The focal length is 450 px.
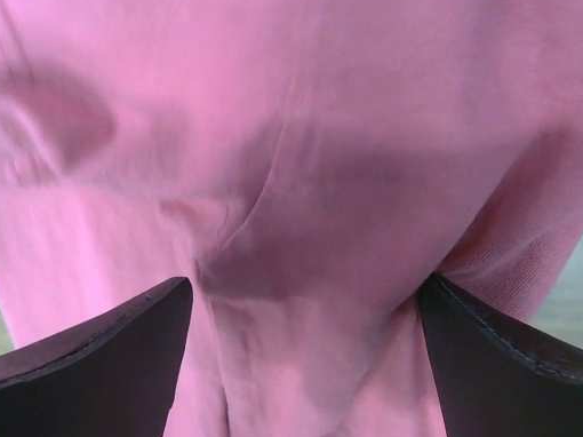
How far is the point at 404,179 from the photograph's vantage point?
0.415ft

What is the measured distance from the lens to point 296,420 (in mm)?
167

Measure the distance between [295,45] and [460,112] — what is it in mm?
49

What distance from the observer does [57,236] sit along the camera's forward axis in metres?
0.184

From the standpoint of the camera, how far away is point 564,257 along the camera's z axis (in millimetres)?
128

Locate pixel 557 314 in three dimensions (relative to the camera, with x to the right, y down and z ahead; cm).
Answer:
(8.5, 3.1, 13.8)

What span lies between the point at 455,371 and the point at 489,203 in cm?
4.9

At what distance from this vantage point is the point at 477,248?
12.9 cm

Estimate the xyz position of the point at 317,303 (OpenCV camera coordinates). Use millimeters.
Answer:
(9, 28, 149)

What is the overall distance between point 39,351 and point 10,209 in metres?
0.122

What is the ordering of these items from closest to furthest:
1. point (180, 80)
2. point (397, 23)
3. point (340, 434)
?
1. point (397, 23)
2. point (180, 80)
3. point (340, 434)

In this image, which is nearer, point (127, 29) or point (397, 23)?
point (397, 23)

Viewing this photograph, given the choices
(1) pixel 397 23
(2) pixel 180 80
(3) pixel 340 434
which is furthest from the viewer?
(3) pixel 340 434

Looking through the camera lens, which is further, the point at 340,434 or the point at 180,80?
the point at 340,434

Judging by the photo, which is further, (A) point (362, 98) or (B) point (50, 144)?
(B) point (50, 144)

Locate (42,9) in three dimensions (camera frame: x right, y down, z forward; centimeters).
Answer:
(-8.2, -6.9, 15.5)

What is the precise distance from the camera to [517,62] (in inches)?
4.42

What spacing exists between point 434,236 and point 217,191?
7.0 cm

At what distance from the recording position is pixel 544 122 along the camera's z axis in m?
0.115

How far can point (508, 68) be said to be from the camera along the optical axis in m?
0.113

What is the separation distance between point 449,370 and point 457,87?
0.241 ft

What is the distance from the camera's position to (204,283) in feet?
0.524

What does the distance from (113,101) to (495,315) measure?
134 mm
